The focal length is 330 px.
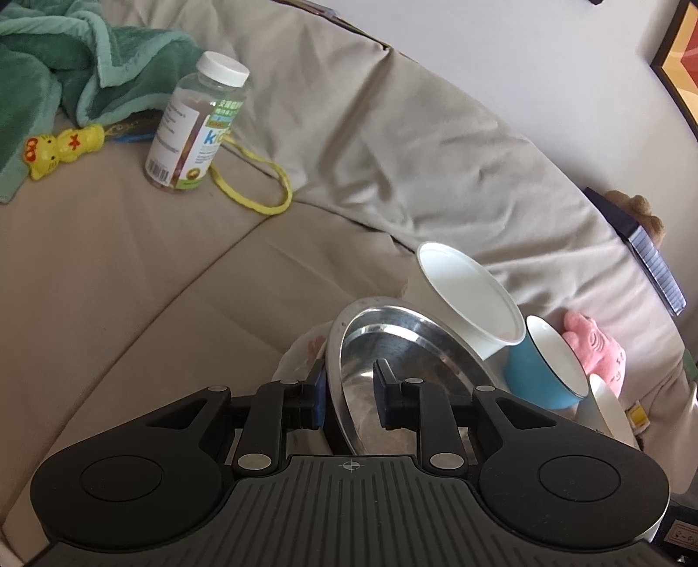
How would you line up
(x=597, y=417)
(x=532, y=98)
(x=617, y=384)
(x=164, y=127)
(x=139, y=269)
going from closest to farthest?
(x=139, y=269) < (x=164, y=127) < (x=597, y=417) < (x=617, y=384) < (x=532, y=98)

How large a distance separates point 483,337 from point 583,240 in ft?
1.419

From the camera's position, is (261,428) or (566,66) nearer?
(261,428)

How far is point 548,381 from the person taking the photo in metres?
0.313

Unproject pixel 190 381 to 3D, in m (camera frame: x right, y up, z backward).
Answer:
(-0.112, -0.066, -0.204)

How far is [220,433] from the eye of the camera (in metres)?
0.077

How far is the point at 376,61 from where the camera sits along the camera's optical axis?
44.3 centimetres

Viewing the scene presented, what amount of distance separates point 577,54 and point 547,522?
3.072 feet

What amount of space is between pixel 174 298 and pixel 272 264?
0.119 m

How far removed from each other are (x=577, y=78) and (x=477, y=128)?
0.447 metres

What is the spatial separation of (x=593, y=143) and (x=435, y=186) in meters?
0.533

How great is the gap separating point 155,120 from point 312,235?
11.34 inches

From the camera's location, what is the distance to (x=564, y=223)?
1.650 ft

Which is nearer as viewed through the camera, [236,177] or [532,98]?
[236,177]

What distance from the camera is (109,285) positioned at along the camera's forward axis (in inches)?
8.41

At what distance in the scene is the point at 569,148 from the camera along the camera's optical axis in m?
0.632

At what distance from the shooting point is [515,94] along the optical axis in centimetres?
60.0

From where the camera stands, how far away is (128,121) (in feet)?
1.043

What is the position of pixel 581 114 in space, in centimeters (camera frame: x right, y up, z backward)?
(58.0, 43.5, -57.7)

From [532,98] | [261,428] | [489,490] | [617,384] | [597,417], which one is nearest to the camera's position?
[489,490]

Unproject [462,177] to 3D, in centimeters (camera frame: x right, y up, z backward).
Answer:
(18.6, 18.3, -50.0)

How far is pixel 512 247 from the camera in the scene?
21.04 inches
